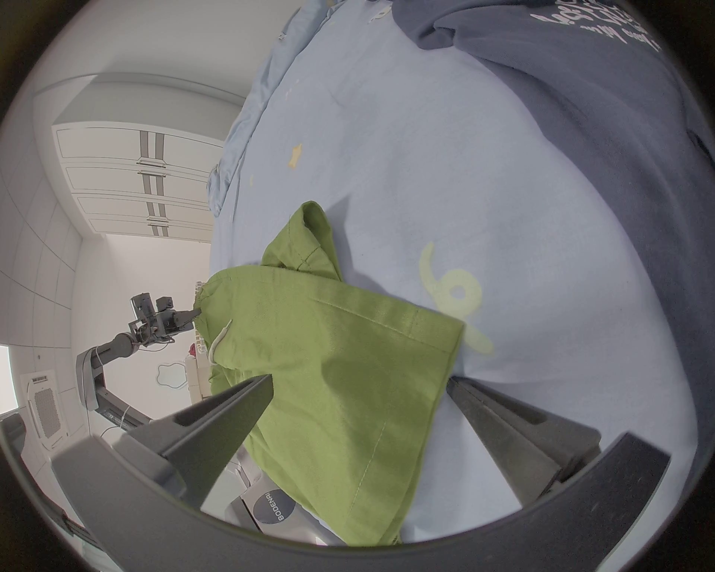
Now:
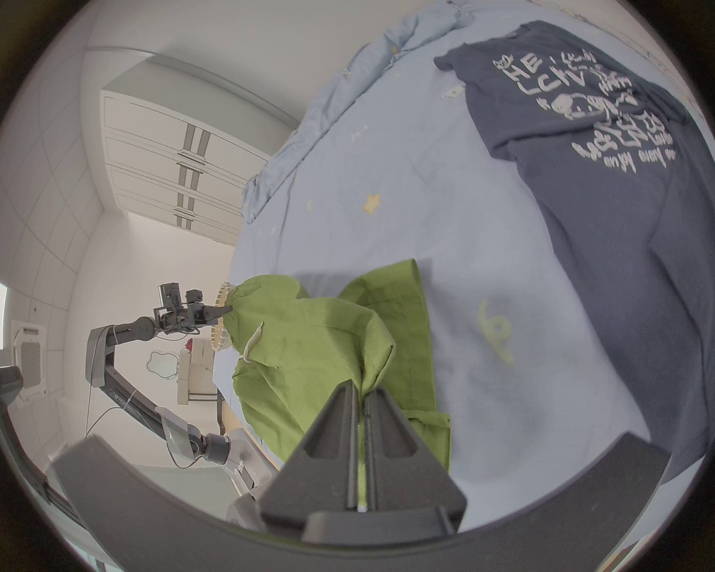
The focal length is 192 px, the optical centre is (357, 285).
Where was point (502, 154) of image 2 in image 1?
[434, 41]
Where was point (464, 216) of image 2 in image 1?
[387, 126]
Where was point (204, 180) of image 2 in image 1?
[168, 182]
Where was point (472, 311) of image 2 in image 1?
[409, 266]
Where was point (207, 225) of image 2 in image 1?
[183, 227]
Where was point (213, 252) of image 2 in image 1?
[195, 253]
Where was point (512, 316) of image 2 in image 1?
[483, 267]
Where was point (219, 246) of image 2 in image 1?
[200, 246]
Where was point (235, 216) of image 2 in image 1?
[207, 212]
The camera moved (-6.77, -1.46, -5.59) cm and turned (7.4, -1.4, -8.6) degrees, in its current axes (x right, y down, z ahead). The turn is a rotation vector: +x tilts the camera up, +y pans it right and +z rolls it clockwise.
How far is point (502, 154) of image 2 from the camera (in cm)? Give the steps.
In image 1: (434, 41)
Lens distortion: too large to triangulate
Depth ≈ 13.8 cm
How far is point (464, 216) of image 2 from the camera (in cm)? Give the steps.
In image 1: (387, 126)
Lens distortion: too large to triangulate
Depth ≈ 16.3 cm
